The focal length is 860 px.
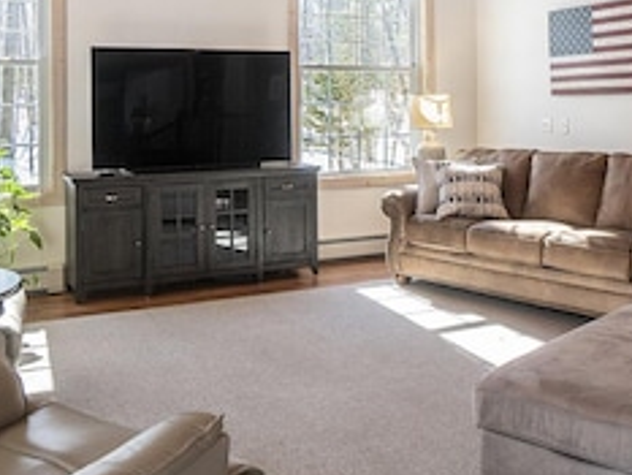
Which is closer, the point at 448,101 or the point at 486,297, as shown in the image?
the point at 486,297

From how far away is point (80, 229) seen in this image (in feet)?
18.2

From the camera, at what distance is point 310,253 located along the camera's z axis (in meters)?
6.23

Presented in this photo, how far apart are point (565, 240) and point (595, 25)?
179cm

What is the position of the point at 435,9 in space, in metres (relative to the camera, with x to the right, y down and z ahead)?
(0.99, -1.89, 6.89)

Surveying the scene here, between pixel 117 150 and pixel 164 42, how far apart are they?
868mm

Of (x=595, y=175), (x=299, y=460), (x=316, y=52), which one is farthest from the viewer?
(x=316, y=52)

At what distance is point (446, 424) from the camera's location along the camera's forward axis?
343 cm

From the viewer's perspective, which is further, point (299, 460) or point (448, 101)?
point (448, 101)

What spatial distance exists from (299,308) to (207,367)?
1220mm

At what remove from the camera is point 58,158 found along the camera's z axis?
5.83m

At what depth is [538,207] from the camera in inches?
226

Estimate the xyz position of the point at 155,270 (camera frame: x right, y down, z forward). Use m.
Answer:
(-1.03, 0.18, 5.76)

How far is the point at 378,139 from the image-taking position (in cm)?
696

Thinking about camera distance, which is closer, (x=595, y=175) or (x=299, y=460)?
(x=299, y=460)

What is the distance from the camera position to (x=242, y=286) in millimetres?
6052

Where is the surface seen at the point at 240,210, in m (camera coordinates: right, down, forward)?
(-0.51, -0.21, 5.99)

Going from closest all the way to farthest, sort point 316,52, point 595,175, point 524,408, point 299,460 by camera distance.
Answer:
point 524,408, point 299,460, point 595,175, point 316,52

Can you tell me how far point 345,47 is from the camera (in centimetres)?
674

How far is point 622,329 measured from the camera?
2.91 metres

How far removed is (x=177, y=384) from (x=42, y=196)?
235 cm

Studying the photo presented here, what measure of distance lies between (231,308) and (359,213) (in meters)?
1.80

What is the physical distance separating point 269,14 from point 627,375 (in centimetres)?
453
